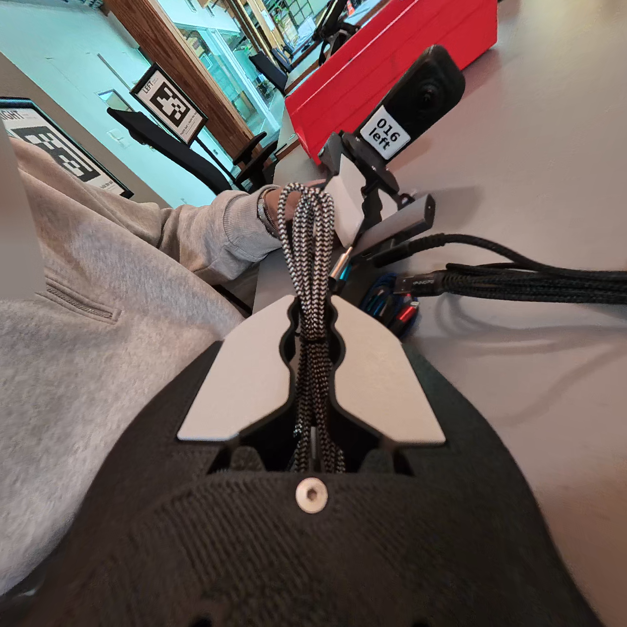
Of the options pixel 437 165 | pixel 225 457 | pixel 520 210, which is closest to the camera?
pixel 225 457

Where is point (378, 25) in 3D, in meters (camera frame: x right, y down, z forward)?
(0.115, -0.509, 0.466)

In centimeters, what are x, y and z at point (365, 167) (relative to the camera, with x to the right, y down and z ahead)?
(4.5, -12.7, 22.8)

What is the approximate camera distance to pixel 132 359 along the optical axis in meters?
0.259

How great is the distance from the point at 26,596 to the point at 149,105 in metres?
1.796

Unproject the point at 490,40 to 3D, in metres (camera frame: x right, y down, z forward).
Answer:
(0.237, -0.367, 0.353)

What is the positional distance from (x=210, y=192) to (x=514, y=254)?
513.4cm

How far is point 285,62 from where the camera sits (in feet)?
10.709

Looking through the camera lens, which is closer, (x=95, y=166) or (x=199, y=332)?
(x=199, y=332)

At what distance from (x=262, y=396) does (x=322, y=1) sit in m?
7.298

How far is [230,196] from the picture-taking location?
345 mm

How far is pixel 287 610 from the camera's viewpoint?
38mm

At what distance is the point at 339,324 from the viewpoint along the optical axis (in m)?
0.106

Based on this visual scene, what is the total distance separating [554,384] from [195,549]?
155 mm

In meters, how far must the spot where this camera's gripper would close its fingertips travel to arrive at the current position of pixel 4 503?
0.229

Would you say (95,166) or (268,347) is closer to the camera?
(268,347)

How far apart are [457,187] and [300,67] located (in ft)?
8.184

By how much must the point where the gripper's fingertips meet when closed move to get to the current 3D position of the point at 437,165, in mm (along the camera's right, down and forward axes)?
(132, -150, 134)

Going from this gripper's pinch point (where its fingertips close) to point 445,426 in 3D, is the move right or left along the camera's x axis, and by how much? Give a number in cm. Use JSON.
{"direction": "right", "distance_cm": 3.4}

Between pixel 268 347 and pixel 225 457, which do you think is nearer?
pixel 225 457

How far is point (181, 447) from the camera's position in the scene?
6.2cm

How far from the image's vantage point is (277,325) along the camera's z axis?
105 millimetres

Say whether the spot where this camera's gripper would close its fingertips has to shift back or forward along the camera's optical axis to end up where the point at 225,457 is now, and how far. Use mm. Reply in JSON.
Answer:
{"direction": "back", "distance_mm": 83}

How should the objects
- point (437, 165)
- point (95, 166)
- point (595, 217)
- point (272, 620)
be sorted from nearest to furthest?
point (272, 620), point (595, 217), point (437, 165), point (95, 166)

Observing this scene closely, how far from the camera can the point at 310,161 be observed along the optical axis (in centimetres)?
55.2

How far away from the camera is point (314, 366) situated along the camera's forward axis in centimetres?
13.1

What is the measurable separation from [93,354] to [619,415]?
35.6 centimetres
